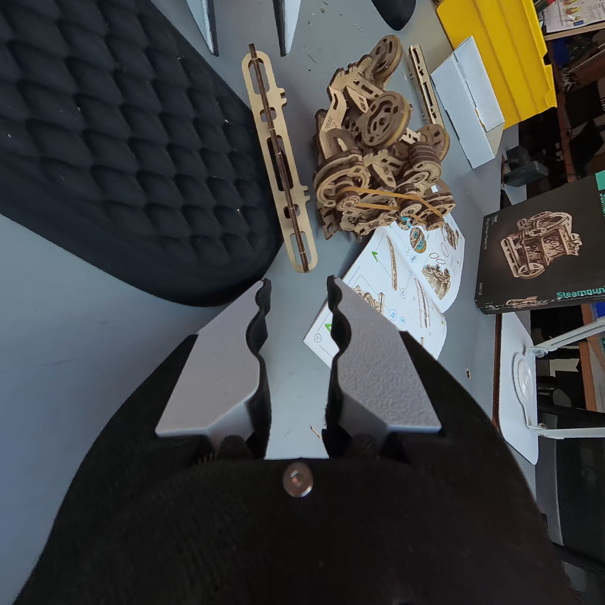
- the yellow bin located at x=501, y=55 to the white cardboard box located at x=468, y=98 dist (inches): 7.7
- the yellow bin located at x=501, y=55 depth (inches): 18.3
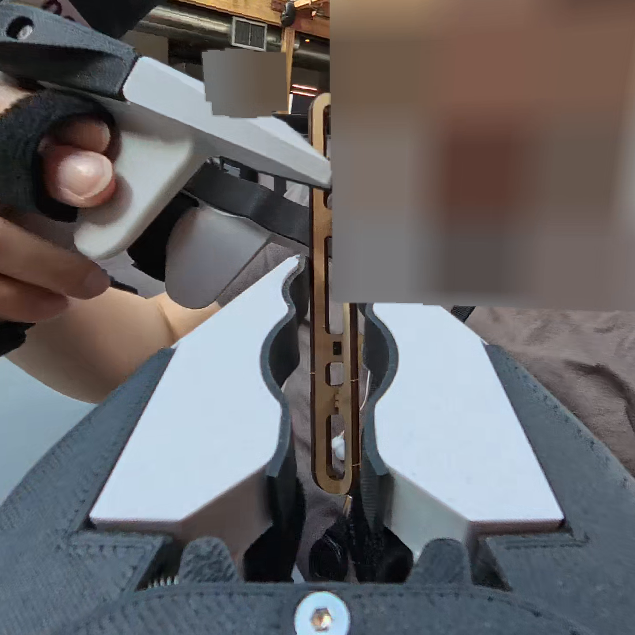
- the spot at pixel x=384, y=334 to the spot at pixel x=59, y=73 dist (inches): 4.9
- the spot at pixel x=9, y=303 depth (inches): 6.7
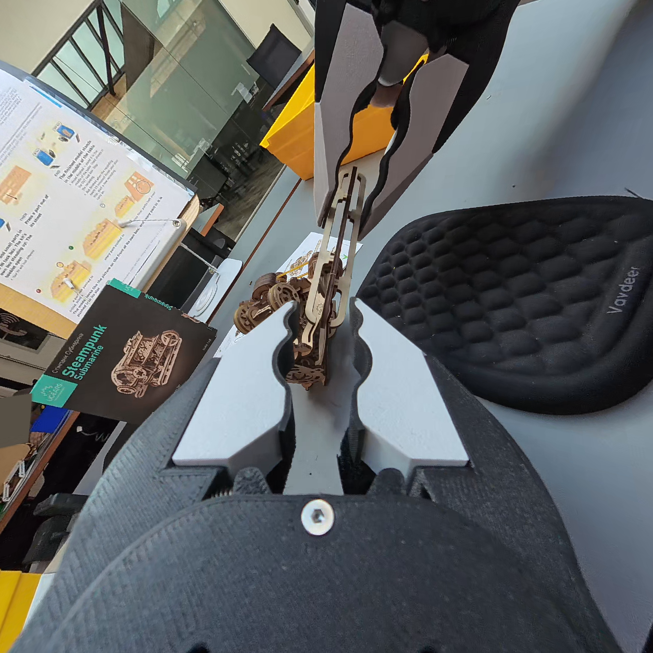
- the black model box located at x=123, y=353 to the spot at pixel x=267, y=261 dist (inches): 10.4
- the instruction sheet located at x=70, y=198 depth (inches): 17.4
